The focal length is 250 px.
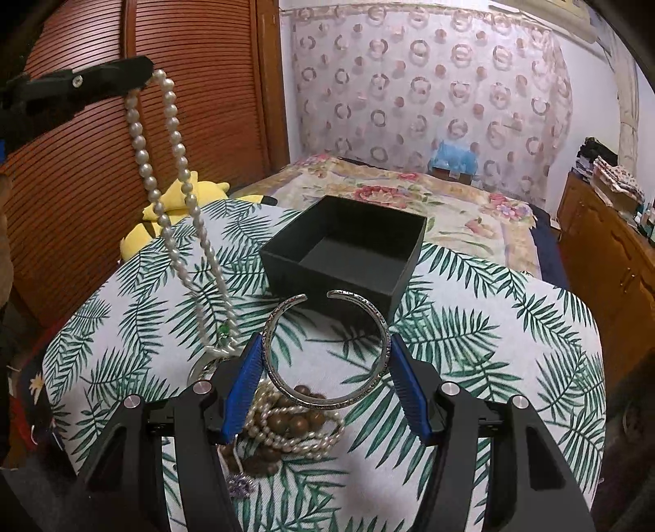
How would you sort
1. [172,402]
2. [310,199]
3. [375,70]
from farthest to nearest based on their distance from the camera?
[375,70], [310,199], [172,402]

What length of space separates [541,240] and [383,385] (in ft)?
3.67

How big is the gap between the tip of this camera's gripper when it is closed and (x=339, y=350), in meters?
0.08

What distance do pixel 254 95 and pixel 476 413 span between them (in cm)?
144.6

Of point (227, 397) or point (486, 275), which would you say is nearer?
point (227, 397)

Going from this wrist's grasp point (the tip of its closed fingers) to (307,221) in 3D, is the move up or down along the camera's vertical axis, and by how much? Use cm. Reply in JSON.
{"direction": "up", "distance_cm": 9.8}

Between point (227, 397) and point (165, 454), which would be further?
point (165, 454)

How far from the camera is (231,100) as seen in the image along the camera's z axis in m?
0.92

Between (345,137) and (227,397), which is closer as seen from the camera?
(227,397)

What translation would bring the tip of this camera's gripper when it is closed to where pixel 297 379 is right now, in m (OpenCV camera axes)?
(-0.025, 0.046, 0.062)

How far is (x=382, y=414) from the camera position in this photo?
0.16 m

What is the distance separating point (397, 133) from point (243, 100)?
124.4 centimetres

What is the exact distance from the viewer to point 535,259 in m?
0.71

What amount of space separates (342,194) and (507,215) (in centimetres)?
80.3

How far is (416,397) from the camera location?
2.91 inches

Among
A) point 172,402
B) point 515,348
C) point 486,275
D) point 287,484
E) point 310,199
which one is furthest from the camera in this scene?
point 310,199

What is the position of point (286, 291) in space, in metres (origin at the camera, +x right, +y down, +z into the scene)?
(-0.039, 0.015, 0.245)

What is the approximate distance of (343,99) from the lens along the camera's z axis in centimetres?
170.5

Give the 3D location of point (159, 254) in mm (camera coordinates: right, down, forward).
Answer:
(-265, -35, 339)

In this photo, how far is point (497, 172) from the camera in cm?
147.4

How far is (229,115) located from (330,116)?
3.893 feet

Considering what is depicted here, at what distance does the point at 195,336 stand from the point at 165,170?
89.3 centimetres

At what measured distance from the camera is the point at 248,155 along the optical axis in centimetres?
117.3

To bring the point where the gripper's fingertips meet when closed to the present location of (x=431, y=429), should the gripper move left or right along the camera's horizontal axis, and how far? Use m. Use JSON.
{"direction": "right", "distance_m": 0.030}

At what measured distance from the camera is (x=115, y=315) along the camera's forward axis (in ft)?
0.80

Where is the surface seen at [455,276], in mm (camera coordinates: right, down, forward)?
(148, 1, 263)

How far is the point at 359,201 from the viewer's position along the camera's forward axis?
28.2 cm
